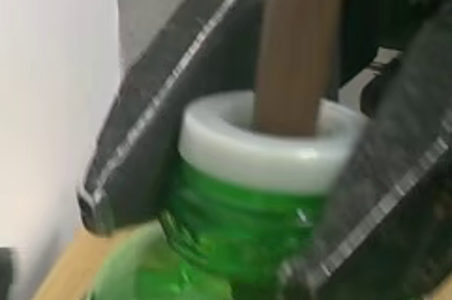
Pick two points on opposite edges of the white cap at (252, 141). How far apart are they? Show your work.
True span ≈ 1.9 cm
Opposite edges: (180, 133), (351, 153)
Span in pixels = √((351 − 180)² + (153 − 133)²) = 172 px
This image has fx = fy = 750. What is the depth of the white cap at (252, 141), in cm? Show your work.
Depth = focal length × true span ÷ span in pixels = 750 × 1.9 ÷ 172 = 8.3 cm
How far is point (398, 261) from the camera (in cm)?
7.9
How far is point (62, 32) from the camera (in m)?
0.56
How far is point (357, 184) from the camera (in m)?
0.08
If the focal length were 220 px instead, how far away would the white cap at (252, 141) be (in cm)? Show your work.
Depth = focal length × true span ÷ span in pixels = 220 × 1.9 ÷ 172 = 2.4 cm
